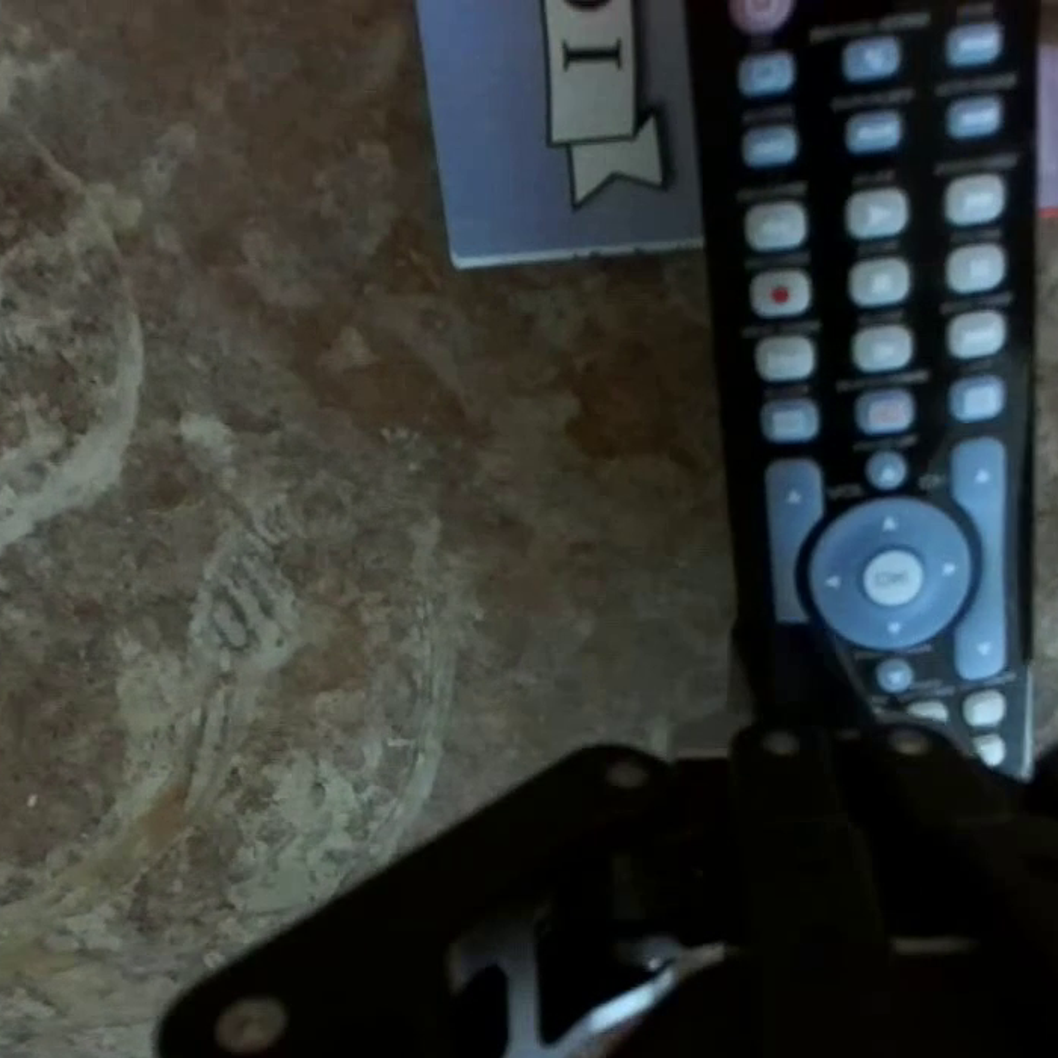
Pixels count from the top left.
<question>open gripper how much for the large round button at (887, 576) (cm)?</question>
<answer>2.3 cm</answer>
